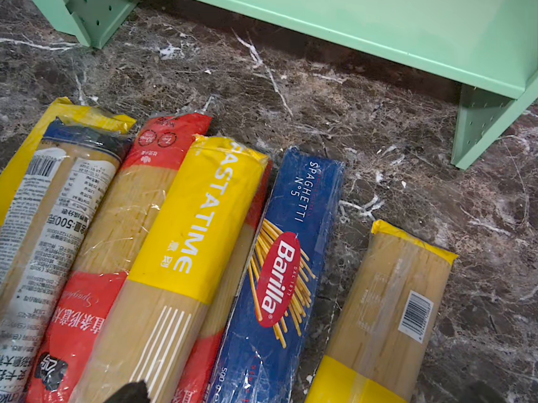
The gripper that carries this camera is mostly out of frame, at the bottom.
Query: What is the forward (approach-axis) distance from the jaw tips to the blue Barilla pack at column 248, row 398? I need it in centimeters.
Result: 9.7
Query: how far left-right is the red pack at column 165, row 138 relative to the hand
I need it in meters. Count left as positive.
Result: 0.141
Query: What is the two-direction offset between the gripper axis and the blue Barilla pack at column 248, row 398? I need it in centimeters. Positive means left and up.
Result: 3.9, -13.5
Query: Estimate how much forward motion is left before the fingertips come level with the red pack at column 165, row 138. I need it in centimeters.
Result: 27.1
